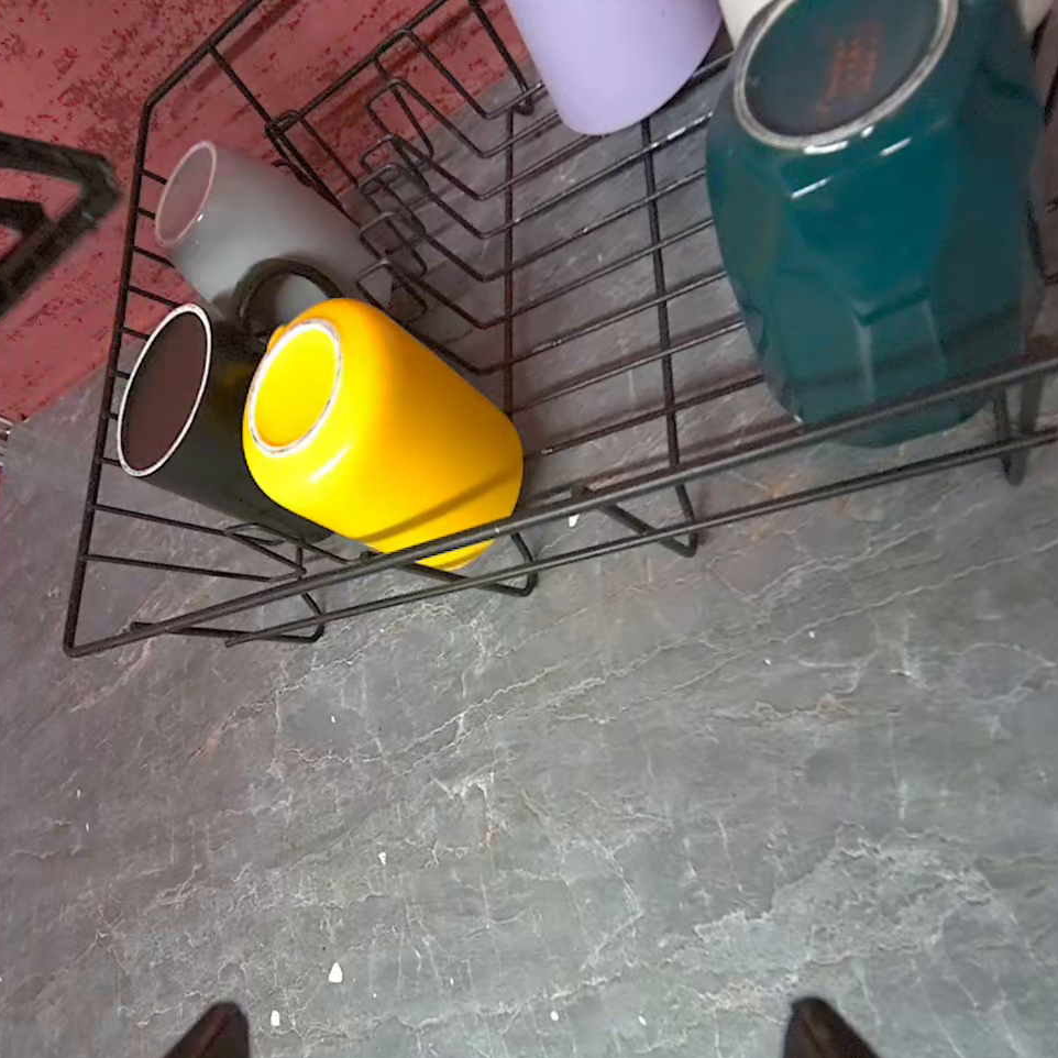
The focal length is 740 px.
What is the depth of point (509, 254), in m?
0.397
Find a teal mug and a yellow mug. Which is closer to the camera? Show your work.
Teal mug: pixel (880, 117), depth ~ 15.9 cm
Yellow mug: pixel (381, 447), depth ~ 27.5 cm
Compare the depths: 15.9 < 27.5
Closer to the camera: teal mug
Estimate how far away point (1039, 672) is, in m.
0.235
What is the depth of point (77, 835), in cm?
53.5
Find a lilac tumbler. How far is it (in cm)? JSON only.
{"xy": [616, 40], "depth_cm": 31.3}
